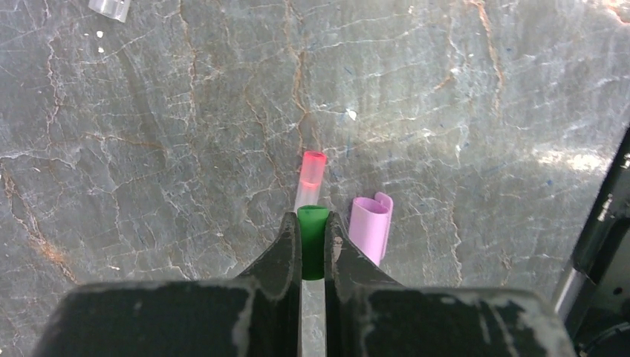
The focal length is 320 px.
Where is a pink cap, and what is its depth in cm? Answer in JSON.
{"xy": [371, 215], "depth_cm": 17.4}
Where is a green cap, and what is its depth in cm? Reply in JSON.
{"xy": [311, 213], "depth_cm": 13.4}
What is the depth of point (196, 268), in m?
0.204
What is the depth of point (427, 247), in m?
0.205
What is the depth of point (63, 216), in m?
0.188
